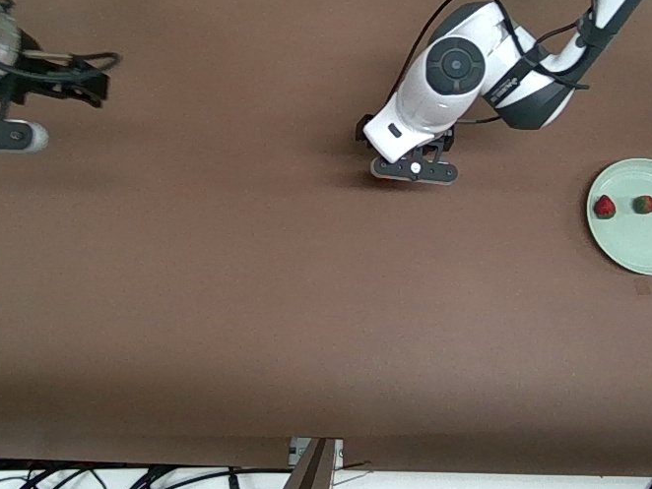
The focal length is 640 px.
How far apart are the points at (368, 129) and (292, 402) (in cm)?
44.4
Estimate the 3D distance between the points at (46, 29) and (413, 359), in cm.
88.3
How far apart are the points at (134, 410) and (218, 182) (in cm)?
38.0
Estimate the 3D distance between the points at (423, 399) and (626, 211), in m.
0.46
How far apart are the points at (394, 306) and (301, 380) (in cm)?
18.5
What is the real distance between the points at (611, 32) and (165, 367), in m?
0.79
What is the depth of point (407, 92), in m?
0.79
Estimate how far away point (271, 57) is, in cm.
117.6
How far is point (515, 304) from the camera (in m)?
1.03
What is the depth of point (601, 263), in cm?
104.9
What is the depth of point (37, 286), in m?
1.04
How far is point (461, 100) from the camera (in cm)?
73.6
